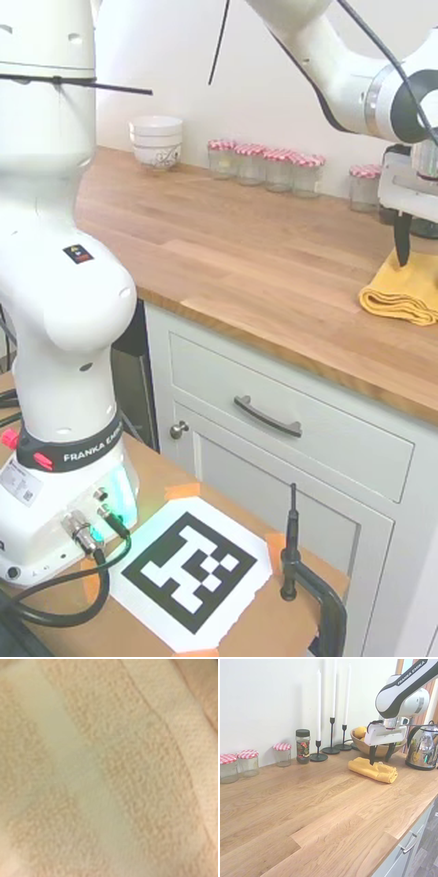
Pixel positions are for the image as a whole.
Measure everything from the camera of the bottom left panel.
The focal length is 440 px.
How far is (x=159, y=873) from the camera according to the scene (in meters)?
0.210

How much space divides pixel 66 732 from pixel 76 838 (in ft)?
0.169

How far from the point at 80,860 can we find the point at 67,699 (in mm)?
77

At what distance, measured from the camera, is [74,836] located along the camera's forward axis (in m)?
0.207

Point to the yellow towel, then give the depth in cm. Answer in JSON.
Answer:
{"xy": [74, 794], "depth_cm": 21.1}

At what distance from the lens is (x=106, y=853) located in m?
0.208

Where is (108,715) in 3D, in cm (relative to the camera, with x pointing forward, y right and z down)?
(21.7, 0.0, -2.6)

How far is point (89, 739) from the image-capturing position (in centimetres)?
21.5

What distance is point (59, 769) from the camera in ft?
0.695

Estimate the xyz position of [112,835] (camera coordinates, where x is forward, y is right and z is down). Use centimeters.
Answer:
(21.0, 0.2, 3.2)

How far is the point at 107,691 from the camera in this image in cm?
21.9

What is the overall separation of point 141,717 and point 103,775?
0.112 feet

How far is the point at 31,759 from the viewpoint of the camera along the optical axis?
21.1 cm

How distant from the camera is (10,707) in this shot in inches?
8.41

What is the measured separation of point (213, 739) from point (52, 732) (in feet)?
0.267
